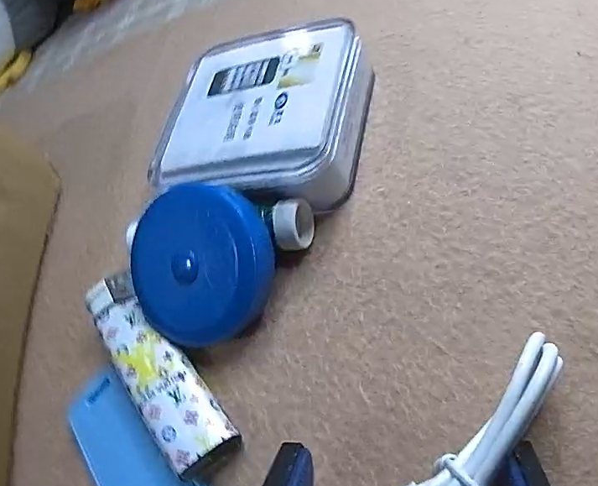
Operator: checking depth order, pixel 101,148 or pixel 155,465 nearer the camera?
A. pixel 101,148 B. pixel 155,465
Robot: B
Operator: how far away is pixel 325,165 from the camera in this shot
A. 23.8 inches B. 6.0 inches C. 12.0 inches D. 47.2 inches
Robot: B
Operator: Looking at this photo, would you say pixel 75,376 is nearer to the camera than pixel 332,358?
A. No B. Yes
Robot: A
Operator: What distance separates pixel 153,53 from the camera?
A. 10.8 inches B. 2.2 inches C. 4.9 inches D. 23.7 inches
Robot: A
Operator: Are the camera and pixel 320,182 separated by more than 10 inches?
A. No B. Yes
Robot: A
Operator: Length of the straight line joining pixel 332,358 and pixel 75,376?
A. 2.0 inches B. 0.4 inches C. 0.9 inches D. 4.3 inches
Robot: D
